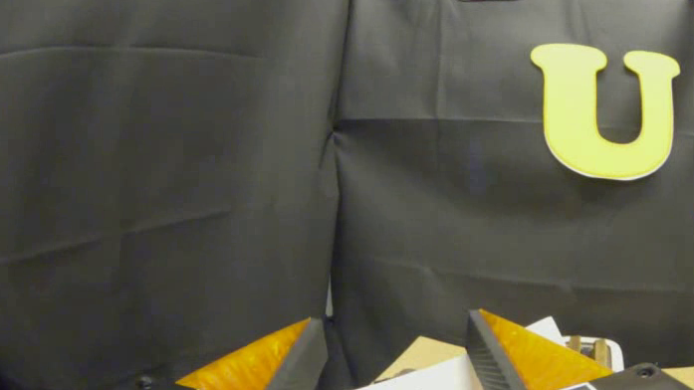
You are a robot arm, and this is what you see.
Looking through the camera, the point at (450, 341) is about 775 mm away.
The point at (230, 163) is at a depth of 715 mm.
As the crow flies, the point at (450, 341) to the point at (352, 140) is 718 mm.
The picture puts the point at (450, 320) at a depth of 768 mm.
The picture puts the point at (385, 311) at a depth of 882 mm.
The camera is separated from the point at (513, 297) by 662 mm.
In camera coordinates, the point at (286, 186) has a depth of 828 mm.
